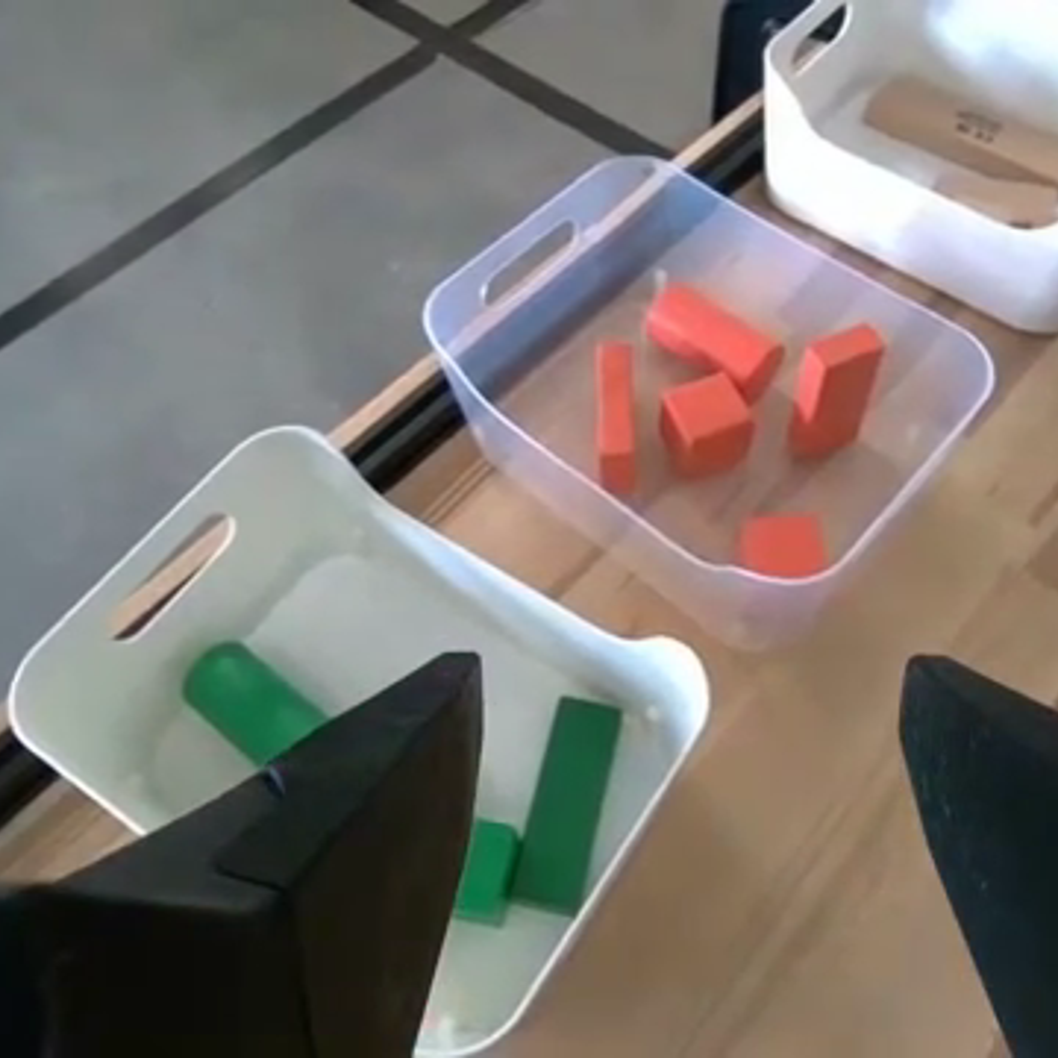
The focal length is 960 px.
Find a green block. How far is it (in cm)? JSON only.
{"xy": [580, 747], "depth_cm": 35.1}
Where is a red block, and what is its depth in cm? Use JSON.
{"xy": [692, 324], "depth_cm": 44.5}
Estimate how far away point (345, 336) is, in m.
1.670
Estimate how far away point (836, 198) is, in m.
0.485
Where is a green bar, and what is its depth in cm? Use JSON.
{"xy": [495, 839], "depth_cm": 32.0}
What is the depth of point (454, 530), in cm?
42.2
